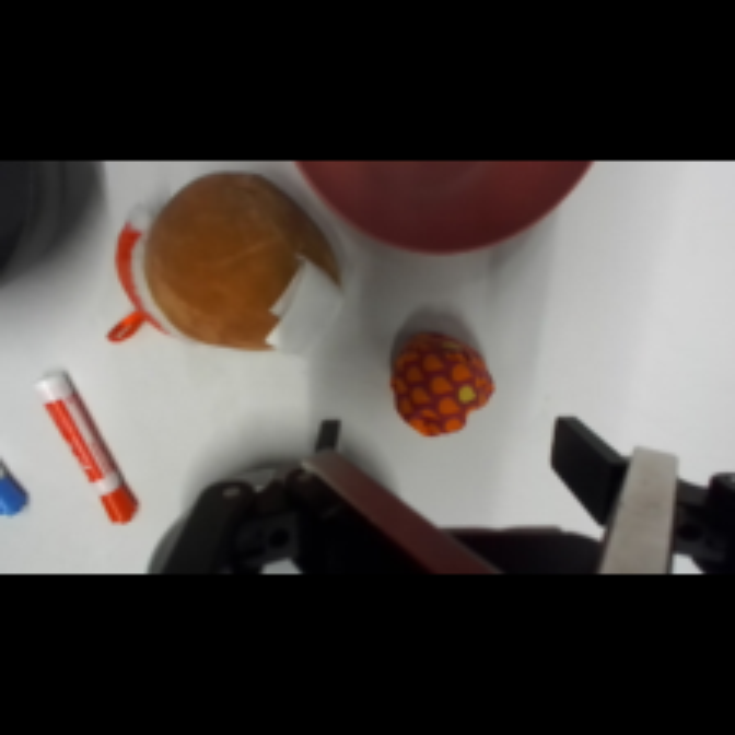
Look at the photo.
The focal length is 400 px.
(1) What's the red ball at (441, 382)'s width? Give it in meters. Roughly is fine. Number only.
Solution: 0.06
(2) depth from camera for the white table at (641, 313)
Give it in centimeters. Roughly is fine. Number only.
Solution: 28
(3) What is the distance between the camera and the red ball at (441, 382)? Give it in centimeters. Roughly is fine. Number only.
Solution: 23
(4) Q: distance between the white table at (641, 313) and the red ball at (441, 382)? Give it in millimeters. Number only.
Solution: 164
